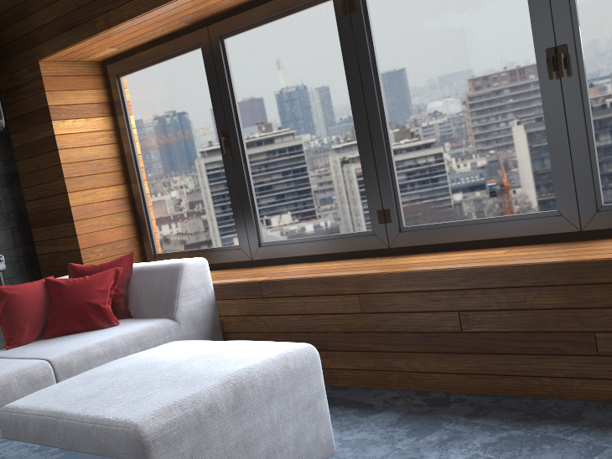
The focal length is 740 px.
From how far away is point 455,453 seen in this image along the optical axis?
97.1 inches

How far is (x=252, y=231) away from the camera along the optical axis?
428 cm

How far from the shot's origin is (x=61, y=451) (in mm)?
1875

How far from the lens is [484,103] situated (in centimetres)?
329

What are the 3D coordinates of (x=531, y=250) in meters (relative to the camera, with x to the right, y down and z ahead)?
(0.94, 0.09, 3.09)

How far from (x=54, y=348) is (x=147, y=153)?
1759 mm

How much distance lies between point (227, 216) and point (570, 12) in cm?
222

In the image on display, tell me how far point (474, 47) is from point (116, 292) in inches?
84.5

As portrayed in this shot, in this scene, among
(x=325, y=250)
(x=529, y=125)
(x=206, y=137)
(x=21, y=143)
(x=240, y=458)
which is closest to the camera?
(x=240, y=458)

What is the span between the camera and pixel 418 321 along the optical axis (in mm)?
3133

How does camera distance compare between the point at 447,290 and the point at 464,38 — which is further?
the point at 464,38

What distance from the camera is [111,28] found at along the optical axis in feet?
13.3

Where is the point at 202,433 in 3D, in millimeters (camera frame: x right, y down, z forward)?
(-297, 585, 2107)

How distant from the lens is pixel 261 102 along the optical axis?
4.10m

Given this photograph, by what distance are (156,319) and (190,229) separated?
3.56 ft

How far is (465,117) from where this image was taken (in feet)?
11.0

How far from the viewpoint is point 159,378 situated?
236 centimetres

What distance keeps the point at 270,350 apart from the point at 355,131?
1.56 metres

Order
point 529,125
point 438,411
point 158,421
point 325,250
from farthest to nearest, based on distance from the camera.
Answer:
point 325,250
point 529,125
point 438,411
point 158,421

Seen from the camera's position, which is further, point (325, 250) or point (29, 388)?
point (325, 250)

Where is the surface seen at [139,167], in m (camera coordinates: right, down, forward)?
(-1.08, -0.40, 4.85)

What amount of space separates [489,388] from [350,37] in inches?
70.4

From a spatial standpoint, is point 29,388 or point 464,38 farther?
point 464,38
